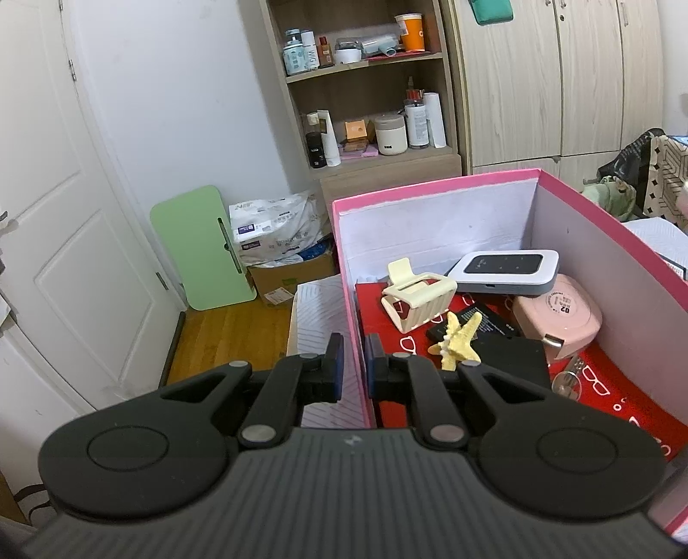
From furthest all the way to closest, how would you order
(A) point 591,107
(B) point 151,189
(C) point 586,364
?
(B) point 151,189, (A) point 591,107, (C) point 586,364

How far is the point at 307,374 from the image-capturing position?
9.7 centimetres

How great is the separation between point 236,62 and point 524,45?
101.7 centimetres

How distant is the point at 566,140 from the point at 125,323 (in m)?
1.802

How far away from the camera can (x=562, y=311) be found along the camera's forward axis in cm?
21.4

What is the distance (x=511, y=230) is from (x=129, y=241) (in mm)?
1437

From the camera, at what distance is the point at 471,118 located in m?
0.843

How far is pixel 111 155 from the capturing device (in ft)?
3.512

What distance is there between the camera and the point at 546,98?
0.800 meters

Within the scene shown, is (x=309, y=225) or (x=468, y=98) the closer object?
(x=468, y=98)

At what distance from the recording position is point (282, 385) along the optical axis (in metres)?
0.080

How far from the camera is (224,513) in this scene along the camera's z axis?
35 mm

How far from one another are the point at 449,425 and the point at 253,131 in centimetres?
130.6

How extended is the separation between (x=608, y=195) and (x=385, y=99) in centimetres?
92.6

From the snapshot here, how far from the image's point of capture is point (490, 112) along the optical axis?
0.832m

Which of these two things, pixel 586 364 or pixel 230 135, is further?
pixel 230 135

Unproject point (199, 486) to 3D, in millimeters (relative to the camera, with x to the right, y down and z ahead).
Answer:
(-25, 36, 39)

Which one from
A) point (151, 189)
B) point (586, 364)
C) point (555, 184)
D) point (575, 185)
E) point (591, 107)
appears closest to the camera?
point (586, 364)

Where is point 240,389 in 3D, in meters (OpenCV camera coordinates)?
(-0.029, 0.033, 0.077)

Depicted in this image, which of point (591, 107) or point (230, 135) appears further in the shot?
point (230, 135)

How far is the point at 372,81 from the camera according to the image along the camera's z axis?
1.040m

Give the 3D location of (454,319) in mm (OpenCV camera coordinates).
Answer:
(72, 37, 211)

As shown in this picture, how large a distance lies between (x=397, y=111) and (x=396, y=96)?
5.9cm
